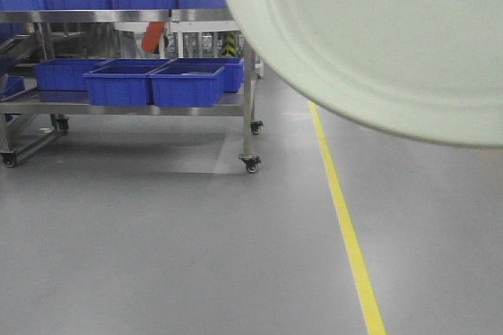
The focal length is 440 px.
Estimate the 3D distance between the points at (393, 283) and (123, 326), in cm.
93.4
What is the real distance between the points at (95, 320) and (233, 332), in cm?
46.0
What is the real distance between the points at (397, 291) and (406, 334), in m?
0.20
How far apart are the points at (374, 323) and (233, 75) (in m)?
1.84
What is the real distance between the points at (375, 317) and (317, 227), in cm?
57.1
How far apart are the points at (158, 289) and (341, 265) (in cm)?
68.2
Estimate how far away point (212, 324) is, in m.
1.41
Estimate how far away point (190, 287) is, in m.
1.57
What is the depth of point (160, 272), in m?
1.67
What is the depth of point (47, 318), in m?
1.46
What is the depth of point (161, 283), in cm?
158.9
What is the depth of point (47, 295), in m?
1.55
